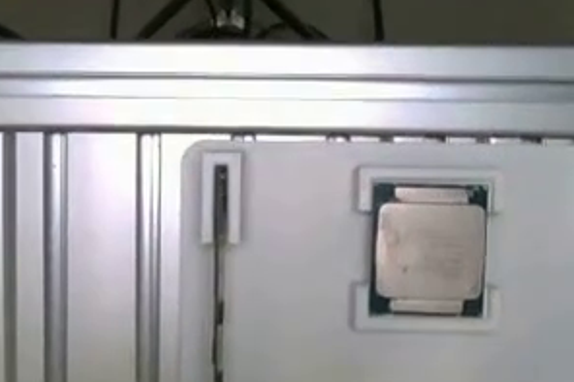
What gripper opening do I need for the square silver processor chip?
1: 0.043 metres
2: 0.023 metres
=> 1
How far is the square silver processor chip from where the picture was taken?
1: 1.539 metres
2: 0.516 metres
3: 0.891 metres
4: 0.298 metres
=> 4
